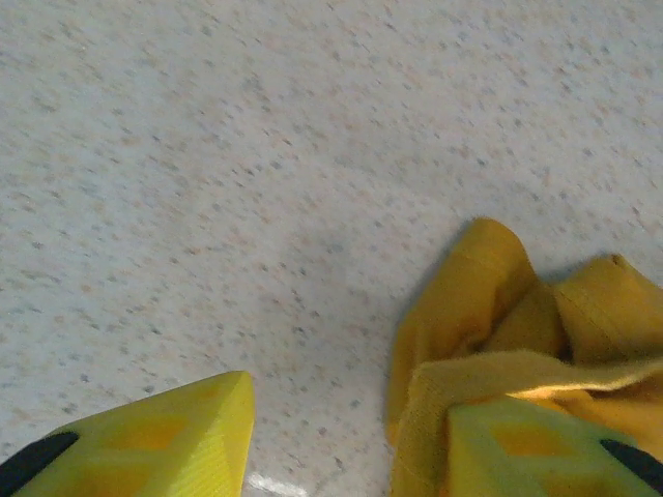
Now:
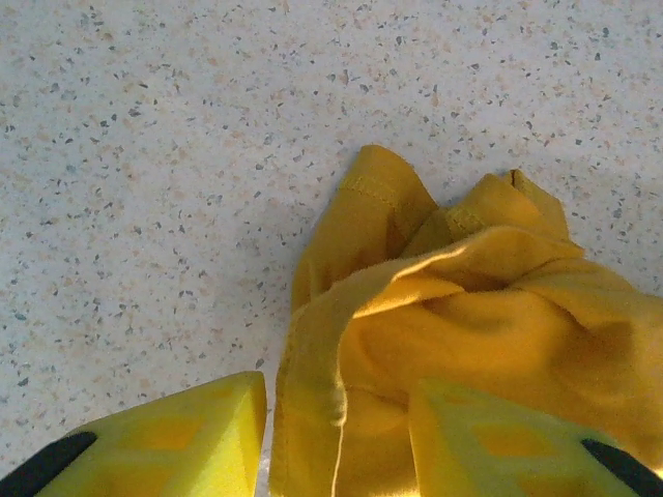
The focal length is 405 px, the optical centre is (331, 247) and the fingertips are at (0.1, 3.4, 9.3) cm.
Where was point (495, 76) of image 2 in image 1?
[606, 162]
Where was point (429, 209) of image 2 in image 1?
[531, 281]
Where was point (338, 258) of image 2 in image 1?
[446, 319]
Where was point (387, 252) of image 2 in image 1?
[491, 318]
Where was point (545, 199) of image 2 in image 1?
[648, 286]
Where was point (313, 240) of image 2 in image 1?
[421, 299]
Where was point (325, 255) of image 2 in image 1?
[434, 315]
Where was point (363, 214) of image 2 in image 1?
[472, 281]
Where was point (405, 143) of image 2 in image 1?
[514, 217]
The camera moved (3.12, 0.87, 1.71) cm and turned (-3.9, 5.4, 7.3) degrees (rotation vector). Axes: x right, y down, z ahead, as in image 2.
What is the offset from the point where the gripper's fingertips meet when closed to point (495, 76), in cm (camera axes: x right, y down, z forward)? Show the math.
Same point in image 1: (606, 162)
Lens distortion: small
Corrected for the turn = (606, 162) rotated by (3.9, -5.4, -7.3) degrees = (544, 108)
Disparity in x = 544 - 495 = 49 px
Pixels from centre = 544 - 331 = 213 px
Depth = (focal length * move right - pixels from centre * move ahead) / disparity = (405 * 3.12 - 213 * 1.71) / 49 = (1263.6 - 364.23) / 49 = 899.37 / 49 = 18.4 cm
Right of the camera ~ 7.5 cm
Down from the camera ~ -7.9 cm
From the fingertips = (right, down, depth) - fingertips = (7.5, -7.9, 18.4) - (0.1, 3.4, 9.3) = (7.4, -11.3, 9.1) cm
Would closing now pinch that exact spot? no
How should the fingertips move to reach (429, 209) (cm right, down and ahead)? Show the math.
Same point in image 1: (531, 281)
Lens distortion: small
Corrected for the turn = (531, 281) rotated by (3.9, -5.4, -7.3) degrees = (486, 230)
Disparity in x = 486 - 429 = 57 px
Pixels from centre = 486 - 331 = 155 px
Depth = (focal length * move right - pixels from centre * move ahead) / disparity = (405 * 3.12 - 155 * 1.71) / 57 = (1263.6 - 265.05) / 57 = 998.55 / 57 = 17.5 cm
Right of the camera = (x - centre x) * depth / focal length = (429 - 331) * 17.5 / 405 = 4.2 cm
Down from the camera = (y - centre y) * depth / focal length = (209 - 247) * 17.5 / 405 = -1.6 cm
From the fingertips = (right, down, depth) - fingertips = (4.2, -1.6, 17.5) - (0.1, 3.4, 9.3) = (4.1, -5.0, 8.2) cm
Would closing now pinch that exact spot? no
